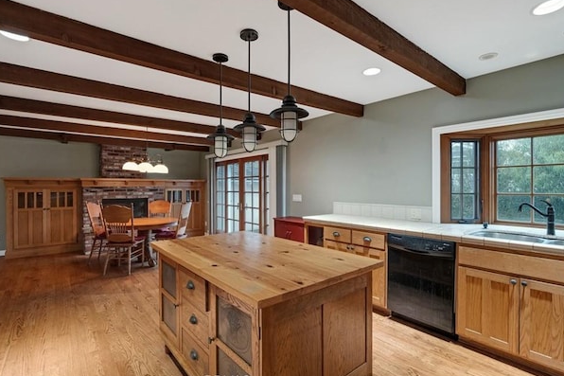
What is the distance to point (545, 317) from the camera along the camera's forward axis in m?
1.96

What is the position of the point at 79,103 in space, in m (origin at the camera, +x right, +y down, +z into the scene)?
(-2.57, -1.07, 3.66)

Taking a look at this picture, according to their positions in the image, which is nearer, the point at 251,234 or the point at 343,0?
the point at 343,0

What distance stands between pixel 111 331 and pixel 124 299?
2.48 ft

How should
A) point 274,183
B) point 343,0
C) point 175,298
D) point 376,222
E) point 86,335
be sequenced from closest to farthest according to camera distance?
point 343,0, point 175,298, point 86,335, point 376,222, point 274,183

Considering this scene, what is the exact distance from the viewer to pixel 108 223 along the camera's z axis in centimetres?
430

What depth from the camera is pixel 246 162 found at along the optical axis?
5789 mm

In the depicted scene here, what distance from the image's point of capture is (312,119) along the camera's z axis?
4.51 metres

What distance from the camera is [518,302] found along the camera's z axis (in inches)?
81.2

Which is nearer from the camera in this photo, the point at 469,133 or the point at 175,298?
the point at 175,298

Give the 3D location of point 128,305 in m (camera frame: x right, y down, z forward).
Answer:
(-1.68, 1.28, 3.16)

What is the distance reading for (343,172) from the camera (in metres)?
4.04

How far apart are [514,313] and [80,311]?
12.6ft

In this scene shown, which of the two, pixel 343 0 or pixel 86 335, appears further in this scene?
pixel 86 335

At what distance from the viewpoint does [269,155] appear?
510cm

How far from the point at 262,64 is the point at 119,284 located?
131 inches

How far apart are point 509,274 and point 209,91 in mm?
3189

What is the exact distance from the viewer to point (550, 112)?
2.37 m

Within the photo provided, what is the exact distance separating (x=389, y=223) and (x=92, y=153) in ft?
20.5

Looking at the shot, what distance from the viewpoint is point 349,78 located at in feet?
9.50

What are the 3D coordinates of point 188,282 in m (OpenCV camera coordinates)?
(-0.58, 0.59, 1.81)

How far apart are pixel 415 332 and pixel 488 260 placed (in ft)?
3.01

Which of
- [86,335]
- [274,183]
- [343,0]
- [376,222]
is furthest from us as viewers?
[274,183]
